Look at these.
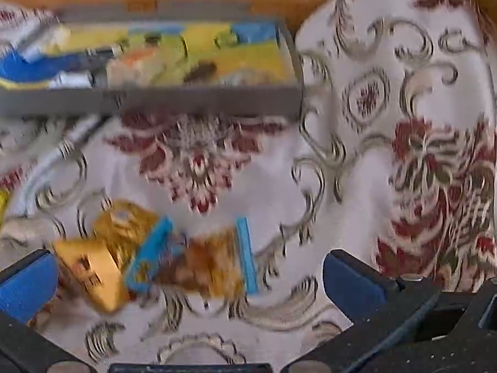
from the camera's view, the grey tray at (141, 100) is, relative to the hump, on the left.
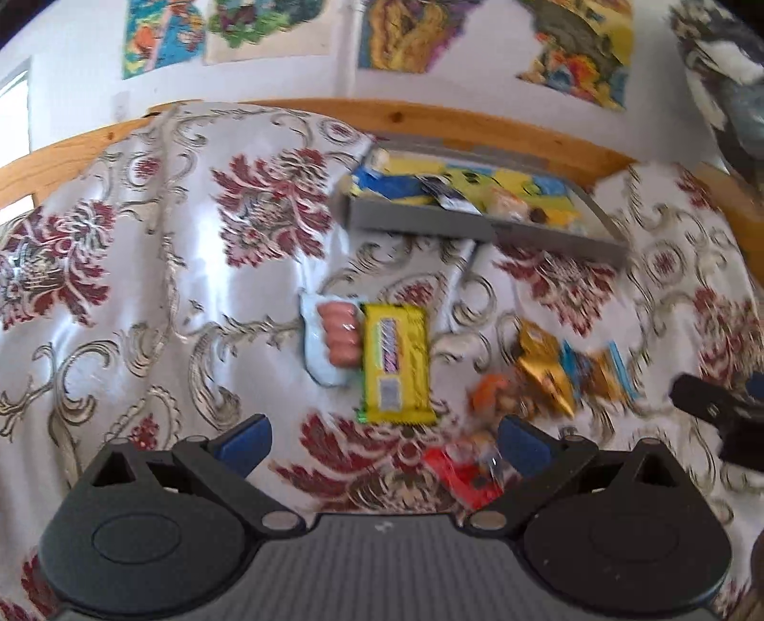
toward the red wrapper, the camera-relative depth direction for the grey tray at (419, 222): closer
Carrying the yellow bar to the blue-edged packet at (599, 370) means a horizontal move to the right in the frame.
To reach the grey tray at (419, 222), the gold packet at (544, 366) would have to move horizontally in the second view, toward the left.
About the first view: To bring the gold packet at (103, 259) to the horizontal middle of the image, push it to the right.
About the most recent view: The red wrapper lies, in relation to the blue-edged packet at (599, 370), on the left side of it in the image.
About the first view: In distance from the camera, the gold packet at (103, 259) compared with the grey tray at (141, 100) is closer.
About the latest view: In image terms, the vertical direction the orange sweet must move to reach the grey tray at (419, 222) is up.
